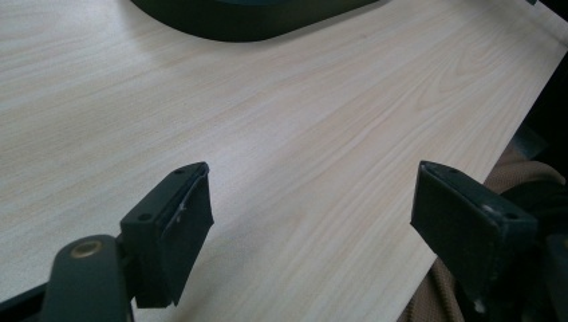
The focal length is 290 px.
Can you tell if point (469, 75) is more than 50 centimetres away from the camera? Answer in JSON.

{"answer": false}

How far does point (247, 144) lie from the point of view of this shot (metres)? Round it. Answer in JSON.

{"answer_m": 0.17}

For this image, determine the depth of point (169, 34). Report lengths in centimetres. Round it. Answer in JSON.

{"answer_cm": 19}

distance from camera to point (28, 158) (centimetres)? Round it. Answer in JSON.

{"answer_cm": 13}

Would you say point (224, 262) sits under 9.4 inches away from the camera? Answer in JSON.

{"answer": true}

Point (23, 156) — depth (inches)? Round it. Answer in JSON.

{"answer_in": 5}

